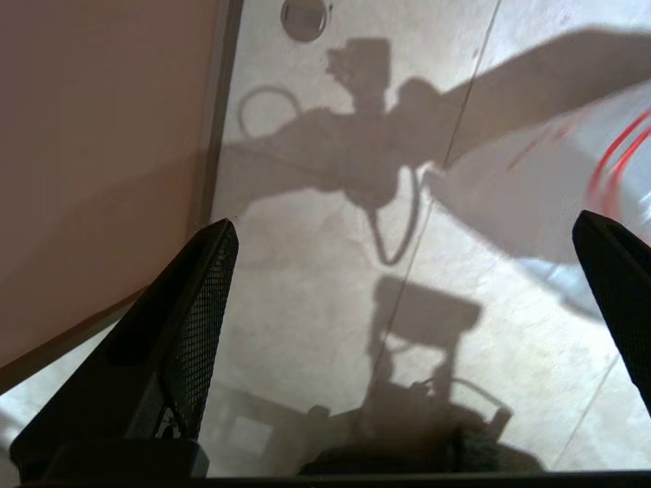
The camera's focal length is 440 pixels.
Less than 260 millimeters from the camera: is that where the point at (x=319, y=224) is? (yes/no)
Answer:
No.
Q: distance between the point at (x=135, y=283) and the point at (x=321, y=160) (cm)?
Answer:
28.4 centimeters.
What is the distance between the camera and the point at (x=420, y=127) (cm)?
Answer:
55.8 centimeters.
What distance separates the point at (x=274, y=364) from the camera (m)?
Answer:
0.719 meters.
